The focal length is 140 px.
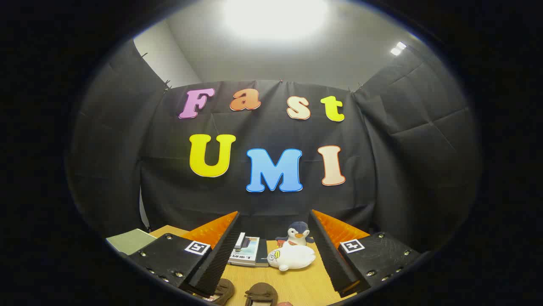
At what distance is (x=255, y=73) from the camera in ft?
7.359

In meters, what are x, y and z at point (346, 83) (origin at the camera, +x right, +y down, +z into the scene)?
(1.419, -1.703, 2.122)

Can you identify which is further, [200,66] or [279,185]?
[200,66]

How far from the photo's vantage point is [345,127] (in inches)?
38.59

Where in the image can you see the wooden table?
[292,284]

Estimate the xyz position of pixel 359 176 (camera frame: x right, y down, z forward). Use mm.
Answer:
(598, 149, 862)

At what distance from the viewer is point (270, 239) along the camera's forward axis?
78.2 cm

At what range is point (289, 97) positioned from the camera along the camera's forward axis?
3.392ft

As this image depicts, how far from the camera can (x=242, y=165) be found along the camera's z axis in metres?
0.898

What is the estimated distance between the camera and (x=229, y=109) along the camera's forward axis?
3.207 ft

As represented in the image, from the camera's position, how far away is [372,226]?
2.284 ft

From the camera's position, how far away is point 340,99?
1.062 meters

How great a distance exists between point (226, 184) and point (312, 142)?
67.3cm

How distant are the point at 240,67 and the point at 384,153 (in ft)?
9.155

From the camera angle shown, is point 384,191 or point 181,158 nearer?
point 384,191

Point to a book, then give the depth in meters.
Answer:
(248, 251), 0.475 meters

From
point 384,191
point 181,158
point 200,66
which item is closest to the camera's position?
point 384,191

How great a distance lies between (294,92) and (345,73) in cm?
184.1

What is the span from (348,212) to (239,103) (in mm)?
1238
